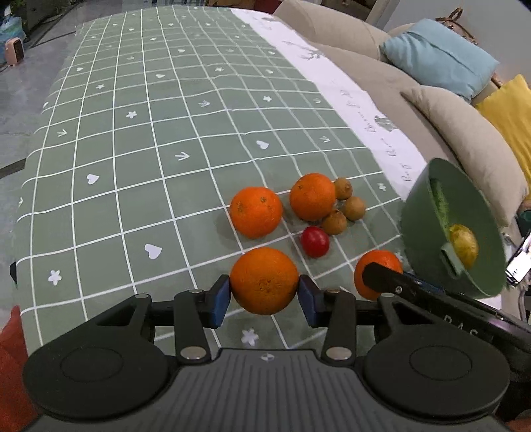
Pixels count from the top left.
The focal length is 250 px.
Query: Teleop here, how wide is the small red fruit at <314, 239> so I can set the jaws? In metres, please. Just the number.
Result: 0.027
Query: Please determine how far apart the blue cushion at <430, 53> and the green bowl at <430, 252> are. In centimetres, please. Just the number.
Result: 97.4
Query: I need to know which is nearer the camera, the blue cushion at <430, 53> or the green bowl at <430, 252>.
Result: green bowl
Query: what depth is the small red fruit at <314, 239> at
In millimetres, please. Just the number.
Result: 220
